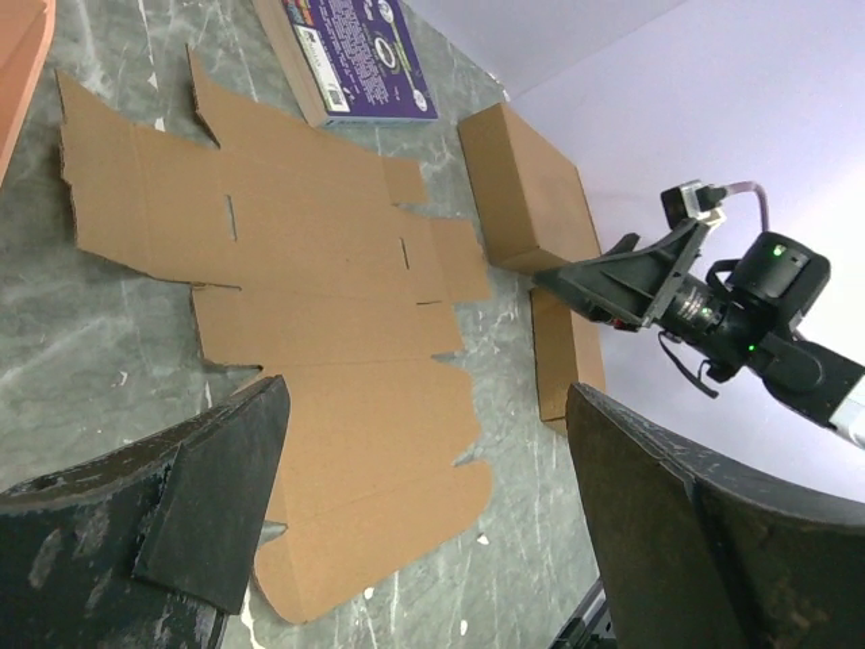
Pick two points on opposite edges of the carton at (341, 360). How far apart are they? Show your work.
Actual size ≈ 35.2 cm
Edge pixels: (193, 83), (438, 542)
Size in the image = √((438 - 193)² + (542 - 83)²) = 520 px
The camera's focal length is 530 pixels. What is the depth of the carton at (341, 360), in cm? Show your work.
Distance from the camera = focal length · actual size / size in the image = 530 · 35.2 / 520 = 35.9 cm
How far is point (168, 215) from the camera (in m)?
0.287
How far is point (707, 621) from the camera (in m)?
0.075
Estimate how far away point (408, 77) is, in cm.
52.7
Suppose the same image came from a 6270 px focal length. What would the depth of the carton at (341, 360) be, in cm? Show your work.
Distance from the camera = focal length · actual size / size in the image = 6270 · 35.2 / 520 = 424.4 cm
